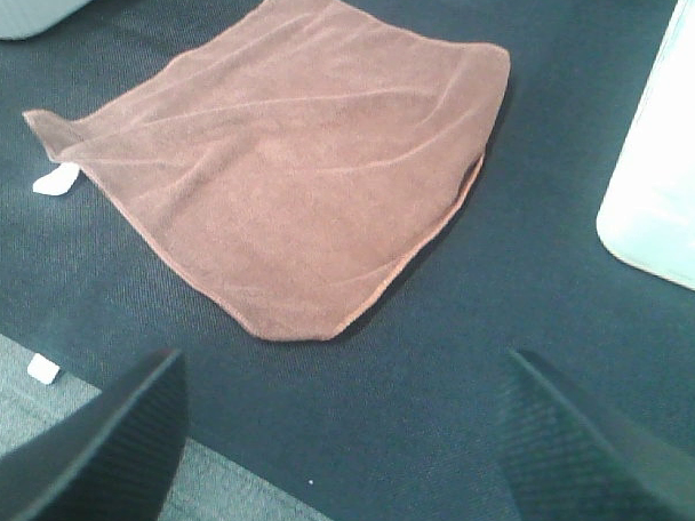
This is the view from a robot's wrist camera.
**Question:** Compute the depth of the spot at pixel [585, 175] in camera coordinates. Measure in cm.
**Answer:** 44.9 cm.

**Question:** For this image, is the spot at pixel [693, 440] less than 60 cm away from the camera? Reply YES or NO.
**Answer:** YES.

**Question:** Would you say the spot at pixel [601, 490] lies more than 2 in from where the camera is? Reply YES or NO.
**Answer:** YES.

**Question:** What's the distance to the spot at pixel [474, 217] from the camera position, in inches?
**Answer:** 16.8 in.

